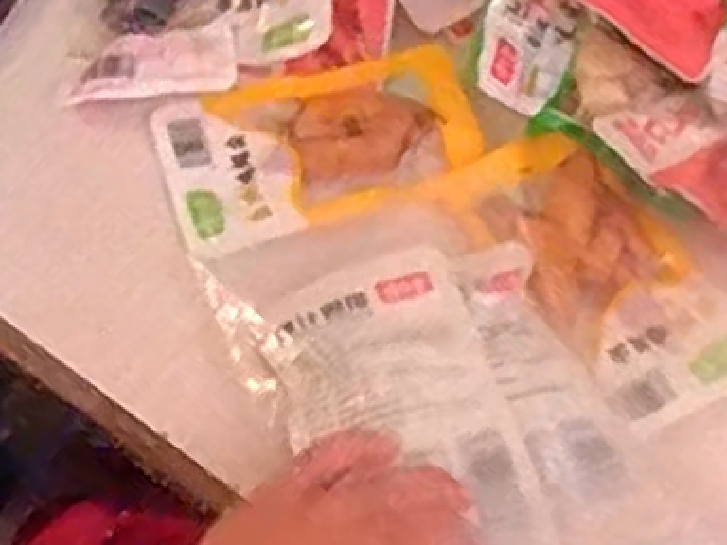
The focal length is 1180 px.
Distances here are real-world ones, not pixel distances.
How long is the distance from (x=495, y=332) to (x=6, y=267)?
0.650 ft

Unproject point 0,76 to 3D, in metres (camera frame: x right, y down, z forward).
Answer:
(-0.163, -0.088, 0.527)

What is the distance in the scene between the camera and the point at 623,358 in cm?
47.4

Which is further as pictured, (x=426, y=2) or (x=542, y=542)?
(x=426, y=2)

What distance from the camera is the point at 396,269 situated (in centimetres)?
47.5

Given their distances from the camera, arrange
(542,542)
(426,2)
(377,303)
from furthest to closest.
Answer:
(426,2) > (377,303) > (542,542)

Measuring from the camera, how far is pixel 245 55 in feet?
1.751

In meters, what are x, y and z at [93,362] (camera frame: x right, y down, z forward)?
(-0.105, 0.035, 0.457)

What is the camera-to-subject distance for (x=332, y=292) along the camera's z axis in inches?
18.54

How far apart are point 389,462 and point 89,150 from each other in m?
0.203

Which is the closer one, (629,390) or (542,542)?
(542,542)

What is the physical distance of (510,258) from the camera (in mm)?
488

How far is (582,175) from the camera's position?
51.8 centimetres

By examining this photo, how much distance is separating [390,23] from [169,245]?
15.8cm

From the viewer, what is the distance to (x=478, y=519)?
0.410m

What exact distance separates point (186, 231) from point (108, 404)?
0.083m

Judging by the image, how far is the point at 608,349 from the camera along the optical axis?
0.477 meters

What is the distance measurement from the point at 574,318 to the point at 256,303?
129 millimetres

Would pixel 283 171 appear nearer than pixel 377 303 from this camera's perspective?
No

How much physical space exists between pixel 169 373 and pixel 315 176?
0.359 feet

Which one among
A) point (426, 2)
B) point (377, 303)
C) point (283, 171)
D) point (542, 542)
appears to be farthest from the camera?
point (426, 2)

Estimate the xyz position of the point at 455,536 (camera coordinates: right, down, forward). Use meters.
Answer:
(0.031, 0.090, 0.398)

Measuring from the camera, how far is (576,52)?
0.528m
